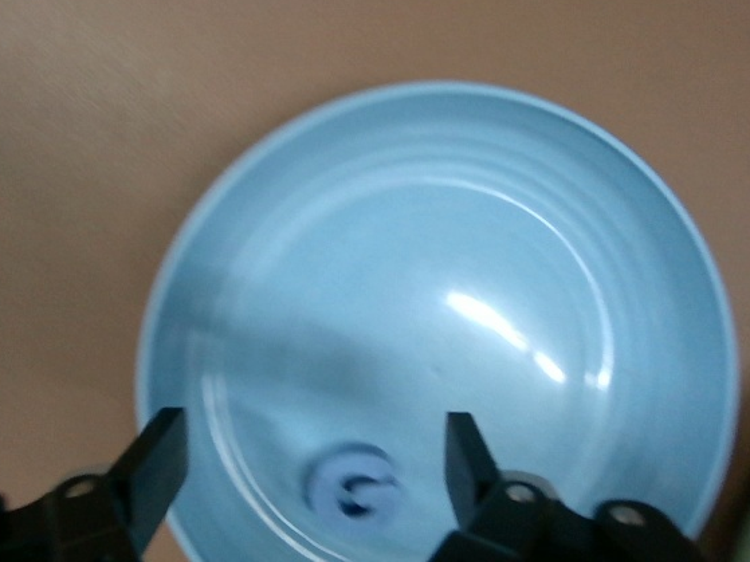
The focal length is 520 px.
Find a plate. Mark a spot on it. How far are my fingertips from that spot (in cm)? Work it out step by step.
Where the fingertips would meet: pixel (316, 442), depth ~ 16.4 cm
Plate: pixel (430, 250), depth ~ 18.9 cm
Forward = object depth - fingertip depth = 18.9 - 16.4 = 2.5 cm
Right of the fingertips ~ 4.0 cm
Down from the fingertips ~ -6.1 cm
Straight-line distance = sqrt(forward**2 + right**2 + down**2) = sqrt(2.5**2 + 4.0**2 + (-6.1)**2) = 7.7 cm
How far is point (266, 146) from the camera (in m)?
0.169
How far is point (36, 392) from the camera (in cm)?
18.3
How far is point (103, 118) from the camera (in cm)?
18.3
